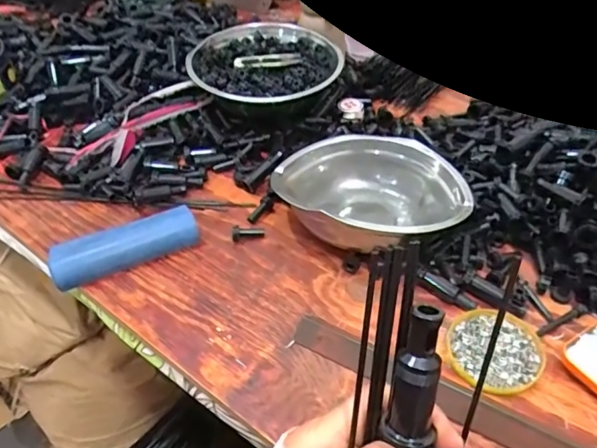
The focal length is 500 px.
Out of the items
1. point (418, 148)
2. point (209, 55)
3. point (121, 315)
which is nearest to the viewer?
point (121, 315)

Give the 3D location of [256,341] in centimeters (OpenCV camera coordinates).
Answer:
(-4.2, 11.6, 49.5)

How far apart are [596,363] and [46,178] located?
2.277 ft

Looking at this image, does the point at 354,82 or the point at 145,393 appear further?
the point at 145,393

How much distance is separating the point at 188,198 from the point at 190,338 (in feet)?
0.725

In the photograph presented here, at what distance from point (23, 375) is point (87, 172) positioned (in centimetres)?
52.7

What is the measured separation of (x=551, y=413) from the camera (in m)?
0.427

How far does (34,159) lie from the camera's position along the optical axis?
705mm

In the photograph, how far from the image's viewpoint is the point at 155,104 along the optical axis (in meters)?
0.755

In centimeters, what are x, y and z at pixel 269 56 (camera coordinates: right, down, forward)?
(-4.7, -26.6, 79.8)

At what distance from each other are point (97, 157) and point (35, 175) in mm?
95

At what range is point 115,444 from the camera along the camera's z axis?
1.059m

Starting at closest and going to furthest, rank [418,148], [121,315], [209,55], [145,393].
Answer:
1. [121,315]
2. [418,148]
3. [209,55]
4. [145,393]

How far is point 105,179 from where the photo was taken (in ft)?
2.205

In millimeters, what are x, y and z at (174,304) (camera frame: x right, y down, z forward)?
(-130, 85, 524)

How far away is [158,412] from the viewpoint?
41.42 inches

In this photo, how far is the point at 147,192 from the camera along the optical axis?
64.0 cm

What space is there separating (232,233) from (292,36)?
1.189ft

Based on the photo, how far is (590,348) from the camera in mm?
451

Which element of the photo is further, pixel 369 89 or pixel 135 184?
pixel 369 89

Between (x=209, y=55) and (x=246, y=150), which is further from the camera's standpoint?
(x=209, y=55)

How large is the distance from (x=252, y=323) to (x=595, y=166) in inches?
16.76

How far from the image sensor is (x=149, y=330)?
1.658 ft
